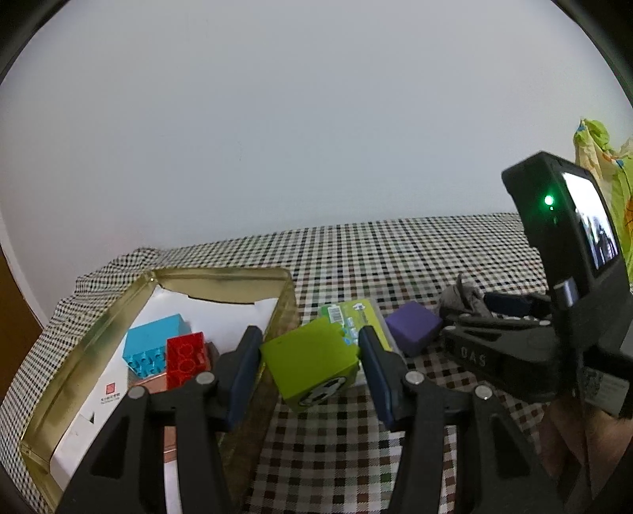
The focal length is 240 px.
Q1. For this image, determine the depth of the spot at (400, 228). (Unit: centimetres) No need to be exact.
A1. Roughly 36 cm from the viewpoint.

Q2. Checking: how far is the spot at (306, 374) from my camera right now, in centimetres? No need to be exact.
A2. Around 9 cm.

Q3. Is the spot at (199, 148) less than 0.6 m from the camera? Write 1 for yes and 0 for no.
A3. 1

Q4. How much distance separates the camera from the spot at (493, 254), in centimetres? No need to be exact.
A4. 26 cm, roughly.

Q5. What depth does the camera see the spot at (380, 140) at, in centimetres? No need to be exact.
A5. The spot at (380, 140) sits about 32 cm away.

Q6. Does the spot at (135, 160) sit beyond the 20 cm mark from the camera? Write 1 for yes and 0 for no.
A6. 1

